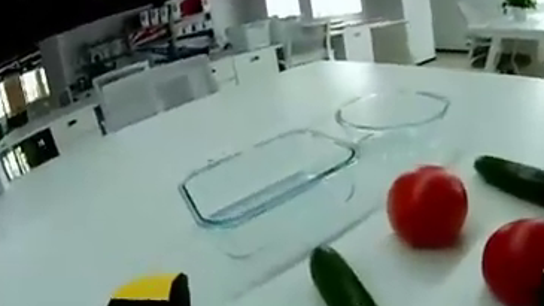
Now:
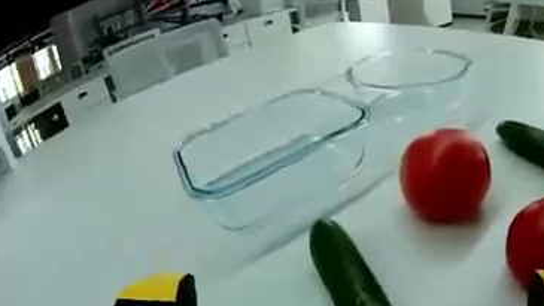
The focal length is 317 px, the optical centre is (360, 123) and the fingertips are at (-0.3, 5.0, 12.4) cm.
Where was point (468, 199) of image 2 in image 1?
[448, 227]
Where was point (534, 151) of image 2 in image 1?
[508, 182]
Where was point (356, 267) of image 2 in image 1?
[353, 285]
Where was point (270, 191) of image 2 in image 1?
[271, 223]
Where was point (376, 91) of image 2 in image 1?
[363, 132]
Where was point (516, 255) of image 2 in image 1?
[491, 273]
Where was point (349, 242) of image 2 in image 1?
[345, 265]
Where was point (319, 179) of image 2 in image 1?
[315, 213]
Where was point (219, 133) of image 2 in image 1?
[220, 170]
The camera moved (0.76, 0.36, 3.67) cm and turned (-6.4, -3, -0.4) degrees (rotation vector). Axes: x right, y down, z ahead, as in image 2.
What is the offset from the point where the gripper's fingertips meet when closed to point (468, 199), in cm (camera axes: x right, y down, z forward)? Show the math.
Same point in image 1: (448, 227)
Lens distortion: small
Corrected for the turn = (448, 227) rotated by (6.4, 3, 0.4) degrees = (463, 191)
Disparity in y = 191 - 199 = -8 px, too small to triangulate
Depth by eye ≈ 22.2 cm
Right of the camera ≈ 8.1 cm
Down from the camera ≈ 5.7 cm
Offset = (right, down, depth) - fingertips = (8.1, 5.7, 22.2) - (-0.3, 5.0, 12.4) = (8.4, 0.7, 9.8) cm
Would the fingertips close on that exact spot? no
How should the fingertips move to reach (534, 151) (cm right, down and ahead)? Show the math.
Same point in image 1: (508, 182)
Lens distortion: too large to triangulate
Depth by eye ≈ 28.0 cm
Right of the camera ≈ 17.2 cm
Down from the camera ≈ 2.8 cm
Offset = (right, down, depth) - fingertips = (17.2, 2.8, 28.0) - (-0.3, 5.0, 12.4) = (17.5, -2.2, 15.6) cm
Would the fingertips close on that exact spot? no
